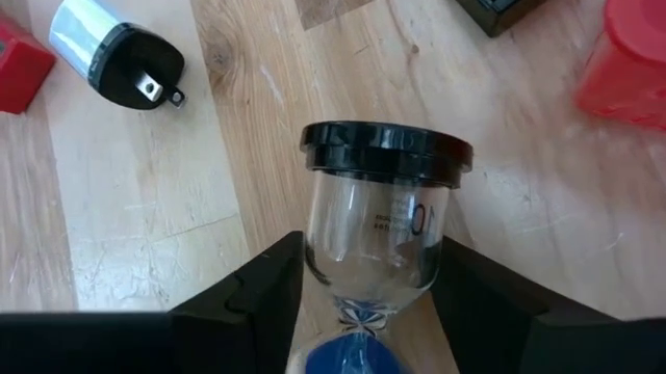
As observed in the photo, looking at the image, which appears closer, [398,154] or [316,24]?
[398,154]

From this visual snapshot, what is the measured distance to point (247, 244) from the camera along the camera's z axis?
0.127 meters

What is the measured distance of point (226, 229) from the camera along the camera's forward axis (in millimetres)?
130

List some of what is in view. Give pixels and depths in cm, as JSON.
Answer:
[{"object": "hourglass", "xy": [380, 223], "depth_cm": 8.3}]

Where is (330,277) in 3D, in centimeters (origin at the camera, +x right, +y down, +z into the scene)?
(-0.1, 2.3, 8.8)

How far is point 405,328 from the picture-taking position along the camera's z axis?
0.110 m

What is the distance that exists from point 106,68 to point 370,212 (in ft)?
0.349

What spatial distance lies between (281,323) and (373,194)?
0.122 ft

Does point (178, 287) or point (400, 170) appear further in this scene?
point (178, 287)

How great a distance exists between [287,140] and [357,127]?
0.052 metres

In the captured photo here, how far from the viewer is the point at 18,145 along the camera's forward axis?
0.538 ft

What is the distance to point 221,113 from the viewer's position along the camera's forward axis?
0.441 feet

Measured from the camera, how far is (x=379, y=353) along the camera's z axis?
9.4 centimetres

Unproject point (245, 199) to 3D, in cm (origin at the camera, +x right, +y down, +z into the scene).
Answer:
(-3.4, 0.5, 12.9)

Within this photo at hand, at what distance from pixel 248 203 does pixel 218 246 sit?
21 mm

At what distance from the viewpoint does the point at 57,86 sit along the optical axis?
160 millimetres

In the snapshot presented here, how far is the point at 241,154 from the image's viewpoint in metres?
0.131

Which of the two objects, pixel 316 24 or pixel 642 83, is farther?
pixel 316 24
